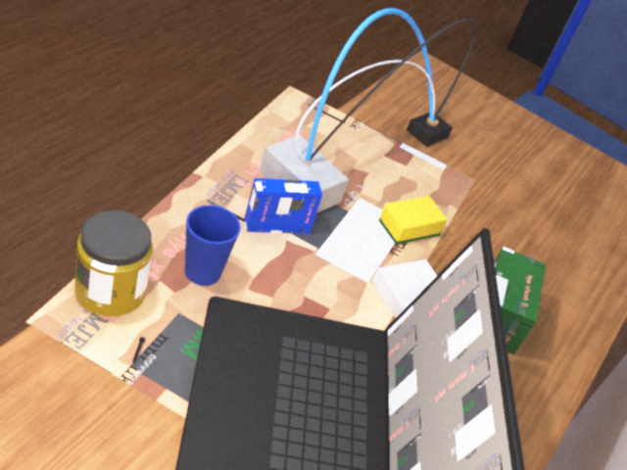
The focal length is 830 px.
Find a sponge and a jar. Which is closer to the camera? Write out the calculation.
Sponge: at (412, 219), depth ≈ 123.8 cm
Jar: at (113, 263), depth ≈ 95.6 cm
Compare the depths: 95.6 < 123.8
Answer: jar
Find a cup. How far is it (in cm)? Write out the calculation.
Position in the image: (208, 254)
Endpoints: (210, 283), (214, 205)
Size in pixels = √((214 − 210)² + (283 − 205)²) = 78 px
True size ≈ 10.3 cm
Depth = focal length × true size ÷ size in pixels = 830 × 10.3 ÷ 78 = 109.6 cm
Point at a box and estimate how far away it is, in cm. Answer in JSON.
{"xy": [518, 294], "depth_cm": 112.2}
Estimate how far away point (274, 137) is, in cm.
135.9
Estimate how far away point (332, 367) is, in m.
1.034
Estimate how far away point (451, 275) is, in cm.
99.2
